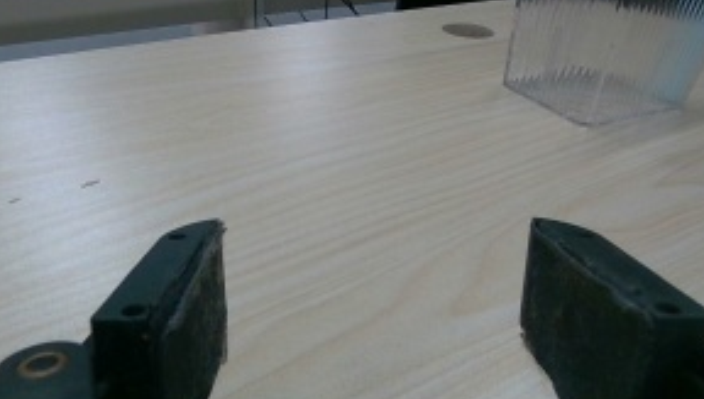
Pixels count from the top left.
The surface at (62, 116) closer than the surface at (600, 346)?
No
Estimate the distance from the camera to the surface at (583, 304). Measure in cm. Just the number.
8.4
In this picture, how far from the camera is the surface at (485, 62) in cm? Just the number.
43.6
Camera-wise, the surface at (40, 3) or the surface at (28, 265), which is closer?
surface at (28, 265)
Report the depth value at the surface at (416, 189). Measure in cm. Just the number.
26.8
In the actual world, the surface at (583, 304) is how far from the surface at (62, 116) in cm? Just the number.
30.8
